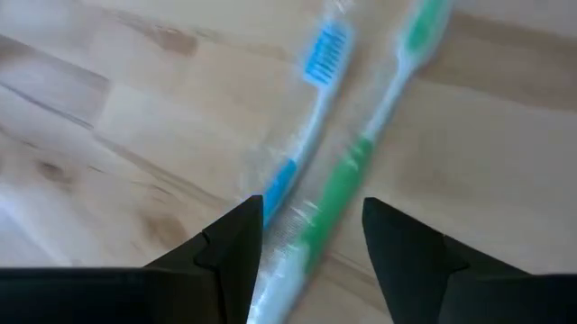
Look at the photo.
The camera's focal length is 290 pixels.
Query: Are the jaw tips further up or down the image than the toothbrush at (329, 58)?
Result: Down.
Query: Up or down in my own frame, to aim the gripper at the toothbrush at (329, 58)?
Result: Up.
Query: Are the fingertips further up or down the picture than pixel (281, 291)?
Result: Up.
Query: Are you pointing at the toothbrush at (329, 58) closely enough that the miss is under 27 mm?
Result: No.
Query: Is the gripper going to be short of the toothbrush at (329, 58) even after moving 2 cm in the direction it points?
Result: Yes.
